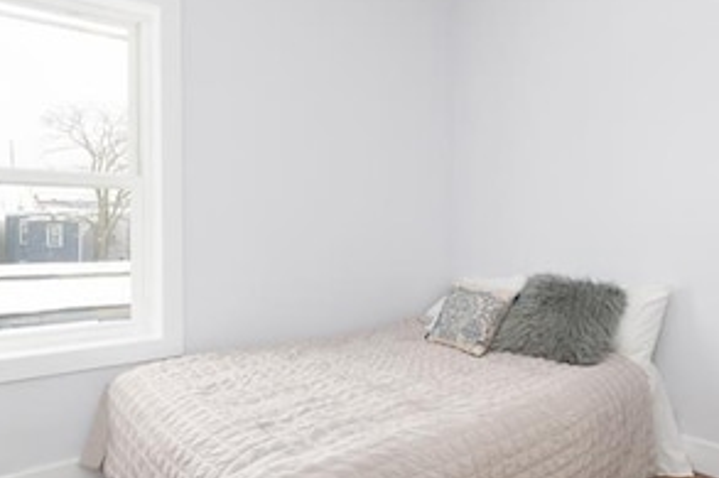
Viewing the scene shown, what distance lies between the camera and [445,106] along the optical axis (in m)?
3.49

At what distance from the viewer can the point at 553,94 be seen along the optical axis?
9.27 ft

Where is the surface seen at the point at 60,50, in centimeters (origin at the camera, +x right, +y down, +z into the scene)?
(-120, -80, 258)

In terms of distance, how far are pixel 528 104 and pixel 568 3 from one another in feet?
1.80

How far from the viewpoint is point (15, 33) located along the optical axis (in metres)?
2.51

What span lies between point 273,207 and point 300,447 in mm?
1504

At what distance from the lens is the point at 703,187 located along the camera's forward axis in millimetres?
2182

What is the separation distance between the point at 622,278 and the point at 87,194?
2430mm

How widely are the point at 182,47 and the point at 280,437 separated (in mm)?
1782

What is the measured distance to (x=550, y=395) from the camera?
75.3 inches

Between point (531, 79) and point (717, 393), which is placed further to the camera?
point (531, 79)

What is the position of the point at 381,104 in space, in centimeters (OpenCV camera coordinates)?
(17, -78, 322)

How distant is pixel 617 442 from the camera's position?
6.68 ft

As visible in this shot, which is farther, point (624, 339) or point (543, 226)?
point (543, 226)

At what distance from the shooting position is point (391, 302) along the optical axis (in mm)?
3312

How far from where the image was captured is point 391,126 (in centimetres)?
326

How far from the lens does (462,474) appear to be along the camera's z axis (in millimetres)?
1571

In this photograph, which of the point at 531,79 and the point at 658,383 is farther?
the point at 531,79

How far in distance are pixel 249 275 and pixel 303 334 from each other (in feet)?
1.44

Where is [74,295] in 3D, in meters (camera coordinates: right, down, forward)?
(-1.15, 0.23, 2.62)

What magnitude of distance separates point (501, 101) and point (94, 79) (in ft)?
6.63
